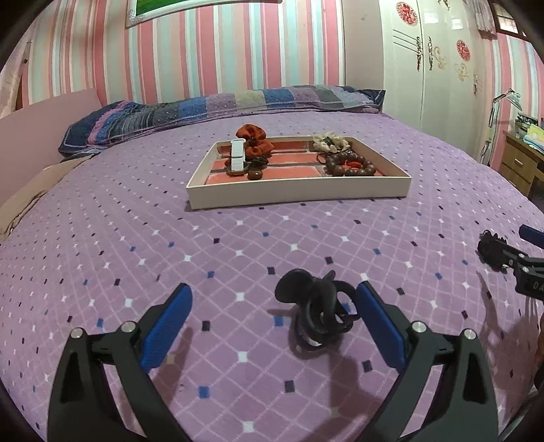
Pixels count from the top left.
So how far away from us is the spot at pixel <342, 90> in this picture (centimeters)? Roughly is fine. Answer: Estimated at 126 cm.
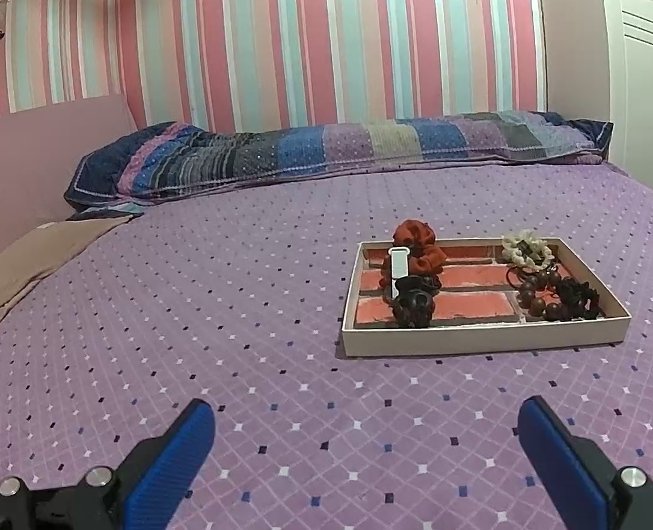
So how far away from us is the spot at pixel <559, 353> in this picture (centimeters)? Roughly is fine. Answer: Estimated at 33 cm.
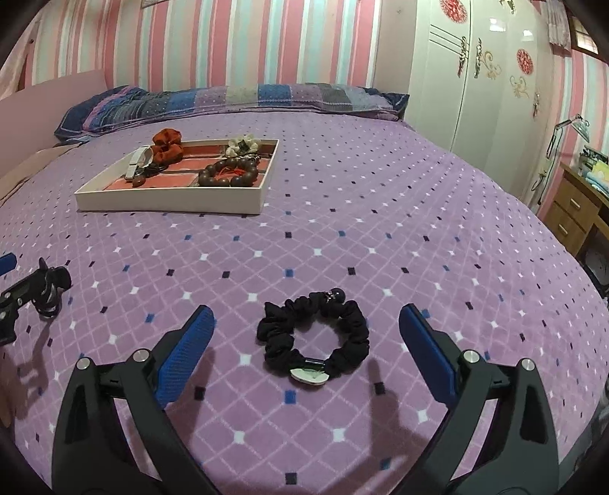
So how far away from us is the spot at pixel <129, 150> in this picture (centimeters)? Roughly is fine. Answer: Estimated at 52 cm.
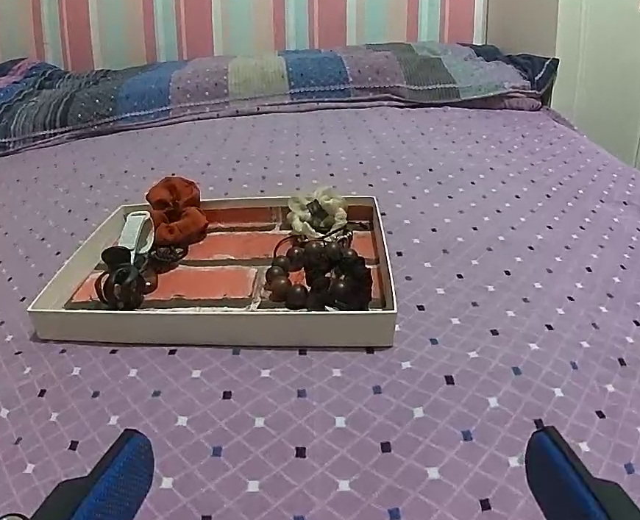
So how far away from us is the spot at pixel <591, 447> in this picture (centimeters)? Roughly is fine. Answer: Estimated at 24 cm.
